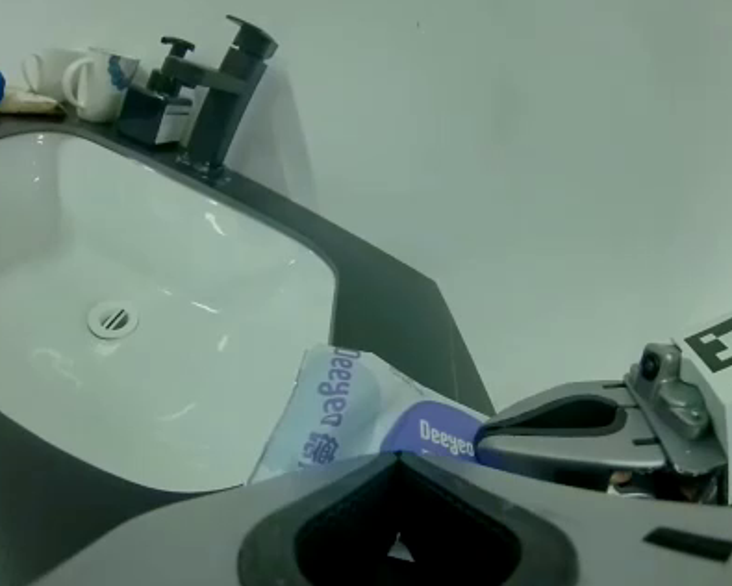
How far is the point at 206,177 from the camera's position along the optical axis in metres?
0.321

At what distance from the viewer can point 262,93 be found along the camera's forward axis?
334mm

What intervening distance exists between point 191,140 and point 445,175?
1.136ft

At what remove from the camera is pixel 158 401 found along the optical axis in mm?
237

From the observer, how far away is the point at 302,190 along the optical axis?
409 millimetres

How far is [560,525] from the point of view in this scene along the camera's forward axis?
4.4cm

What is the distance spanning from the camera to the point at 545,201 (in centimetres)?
41.6

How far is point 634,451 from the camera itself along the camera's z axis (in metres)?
0.087

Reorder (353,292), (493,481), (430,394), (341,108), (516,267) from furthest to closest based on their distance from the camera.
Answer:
(516,267)
(341,108)
(353,292)
(430,394)
(493,481)

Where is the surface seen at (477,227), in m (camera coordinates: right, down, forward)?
(0.183, -0.113, 0.442)

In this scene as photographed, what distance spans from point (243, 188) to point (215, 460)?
0.327 m

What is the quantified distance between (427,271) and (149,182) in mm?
428

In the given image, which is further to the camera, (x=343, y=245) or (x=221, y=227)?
(x=343, y=245)

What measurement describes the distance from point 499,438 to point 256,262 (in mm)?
307

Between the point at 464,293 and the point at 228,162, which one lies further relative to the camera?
the point at 464,293

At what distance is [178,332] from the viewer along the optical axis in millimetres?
296

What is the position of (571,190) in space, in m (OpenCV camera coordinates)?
(0.350, -0.187, 0.403)

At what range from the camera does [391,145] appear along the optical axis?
37.8cm

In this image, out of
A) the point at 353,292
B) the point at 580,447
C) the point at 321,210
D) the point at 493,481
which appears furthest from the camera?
the point at 321,210

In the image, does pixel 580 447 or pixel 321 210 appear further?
pixel 321 210

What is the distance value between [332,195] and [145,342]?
12.36 inches

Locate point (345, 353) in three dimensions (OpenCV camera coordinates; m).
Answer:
(-0.012, 0.035, 0.161)

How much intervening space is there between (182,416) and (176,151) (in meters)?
0.320
